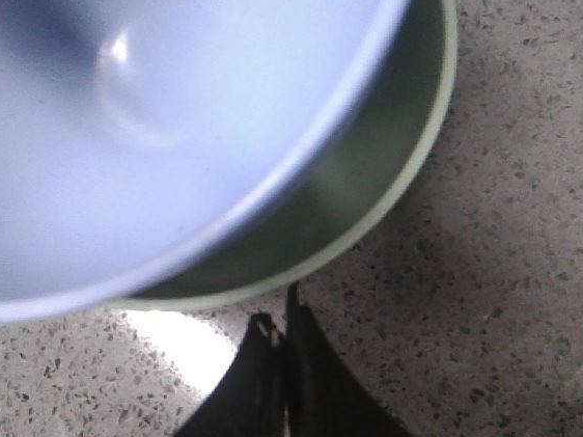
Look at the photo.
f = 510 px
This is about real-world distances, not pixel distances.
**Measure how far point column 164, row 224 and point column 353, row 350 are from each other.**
approximately 71 millimeters

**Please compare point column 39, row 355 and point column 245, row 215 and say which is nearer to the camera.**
point column 245, row 215

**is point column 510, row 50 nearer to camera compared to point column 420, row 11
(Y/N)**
N

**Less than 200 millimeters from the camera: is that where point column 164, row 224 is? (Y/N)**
Y

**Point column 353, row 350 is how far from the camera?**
approximately 155 millimeters

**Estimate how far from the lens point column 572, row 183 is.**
approximately 161 millimeters

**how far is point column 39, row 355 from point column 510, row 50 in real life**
approximately 184 millimeters

